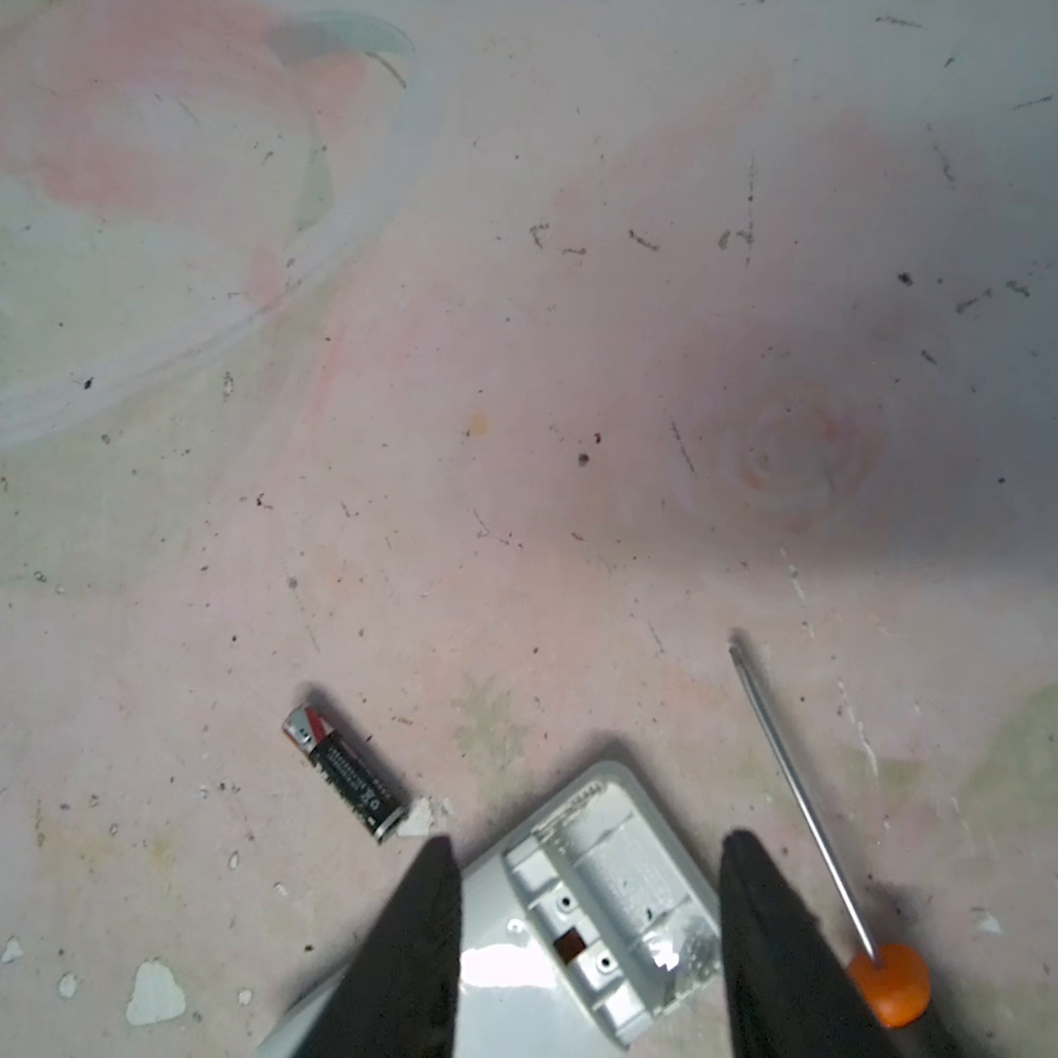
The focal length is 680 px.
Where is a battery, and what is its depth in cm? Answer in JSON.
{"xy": [372, 798], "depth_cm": 19.0}
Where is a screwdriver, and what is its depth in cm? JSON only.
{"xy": [891, 971], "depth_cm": 15.7}
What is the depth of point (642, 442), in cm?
19.0
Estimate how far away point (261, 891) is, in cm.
20.3
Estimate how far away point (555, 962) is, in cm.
16.7
